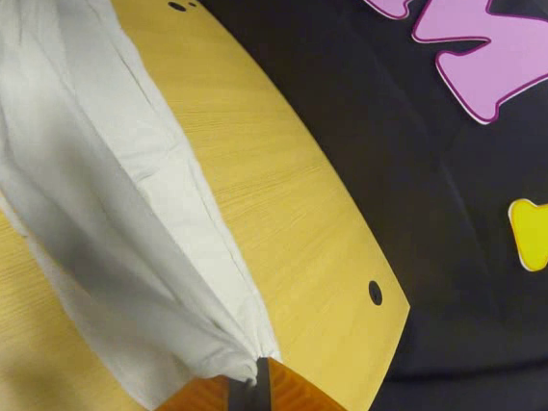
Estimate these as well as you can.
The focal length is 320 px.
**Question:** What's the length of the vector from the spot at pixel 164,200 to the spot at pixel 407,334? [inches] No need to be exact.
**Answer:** 29 in

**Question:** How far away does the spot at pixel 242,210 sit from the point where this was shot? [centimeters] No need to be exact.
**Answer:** 42 cm

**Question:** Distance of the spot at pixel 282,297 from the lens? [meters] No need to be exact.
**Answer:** 0.40 m

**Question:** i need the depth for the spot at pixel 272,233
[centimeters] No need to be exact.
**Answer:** 45 cm

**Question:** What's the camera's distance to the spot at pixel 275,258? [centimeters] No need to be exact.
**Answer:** 43 cm

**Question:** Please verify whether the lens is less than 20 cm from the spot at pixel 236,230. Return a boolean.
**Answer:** false

